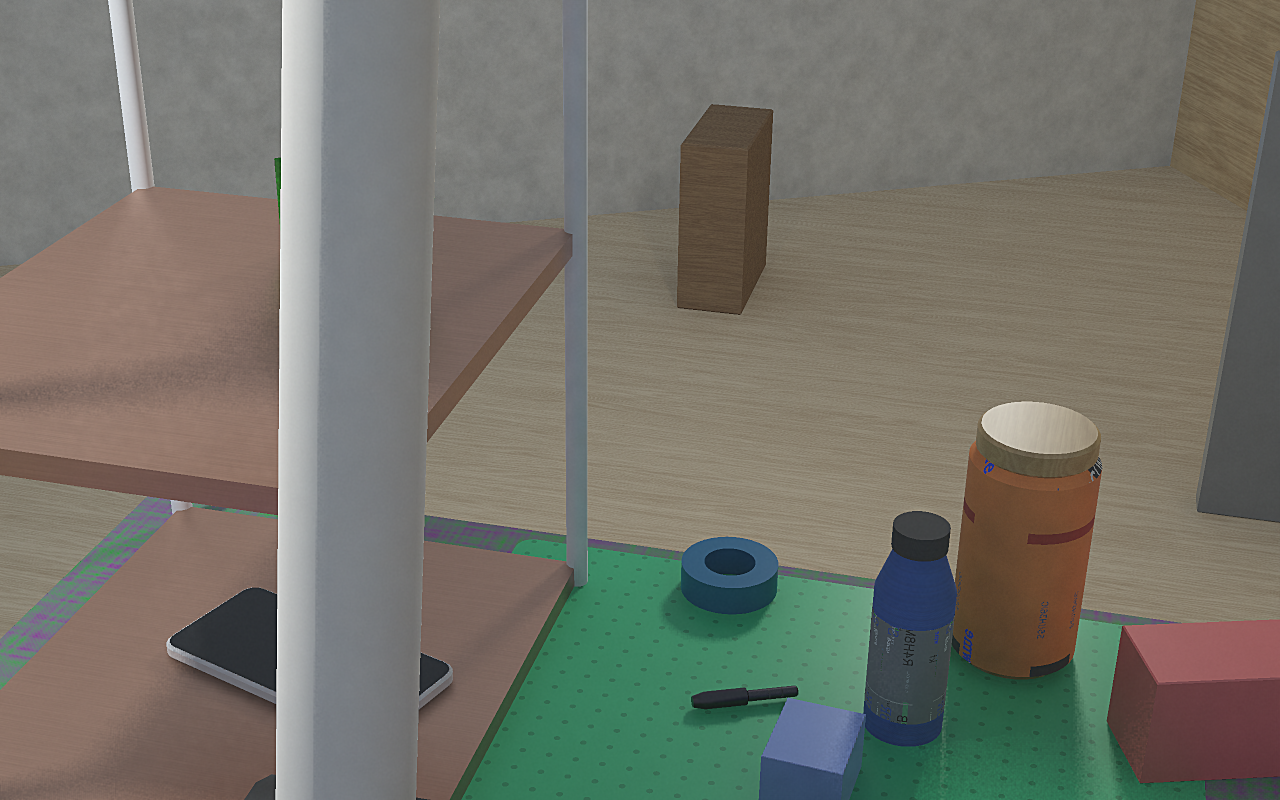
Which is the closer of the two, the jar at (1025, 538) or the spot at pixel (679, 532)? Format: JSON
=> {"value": "jar at (1025, 538)"}
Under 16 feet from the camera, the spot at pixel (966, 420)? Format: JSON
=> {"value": true}
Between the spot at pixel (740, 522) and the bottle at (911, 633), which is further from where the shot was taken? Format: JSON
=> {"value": "spot at pixel (740, 522)"}
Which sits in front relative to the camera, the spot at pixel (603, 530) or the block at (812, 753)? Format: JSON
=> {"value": "block at (812, 753)"}
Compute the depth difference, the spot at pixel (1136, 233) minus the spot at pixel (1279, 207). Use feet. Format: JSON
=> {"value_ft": 4.9}
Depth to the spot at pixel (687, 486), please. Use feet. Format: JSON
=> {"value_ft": 10.1}
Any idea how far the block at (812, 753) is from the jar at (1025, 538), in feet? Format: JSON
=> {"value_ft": 0.6}
